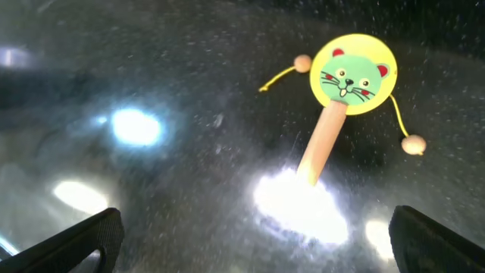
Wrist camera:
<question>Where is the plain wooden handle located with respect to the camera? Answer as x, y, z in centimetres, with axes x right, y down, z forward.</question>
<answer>[5.4, -0.4, 15.8]</answer>
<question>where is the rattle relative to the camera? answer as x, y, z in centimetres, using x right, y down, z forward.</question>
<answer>[6.9, -4.3, 15.2]</answer>
